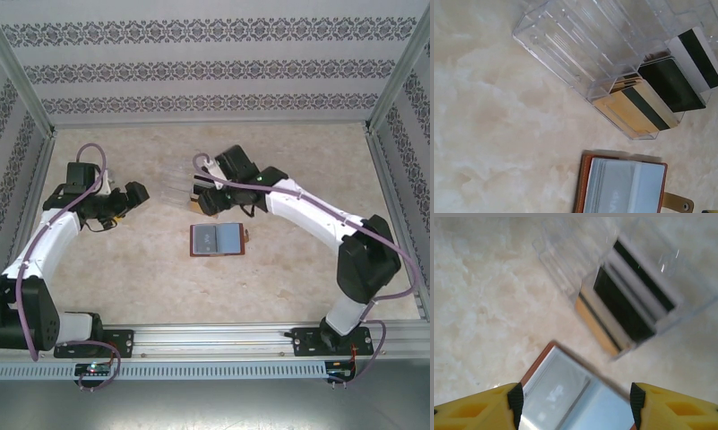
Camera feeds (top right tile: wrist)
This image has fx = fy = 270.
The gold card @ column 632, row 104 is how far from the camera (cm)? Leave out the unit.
28.3
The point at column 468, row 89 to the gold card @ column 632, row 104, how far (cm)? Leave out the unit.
16.0
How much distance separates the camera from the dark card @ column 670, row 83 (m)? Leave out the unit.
0.274
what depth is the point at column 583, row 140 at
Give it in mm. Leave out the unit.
288
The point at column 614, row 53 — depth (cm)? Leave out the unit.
30.7
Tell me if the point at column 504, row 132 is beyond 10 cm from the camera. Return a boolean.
True
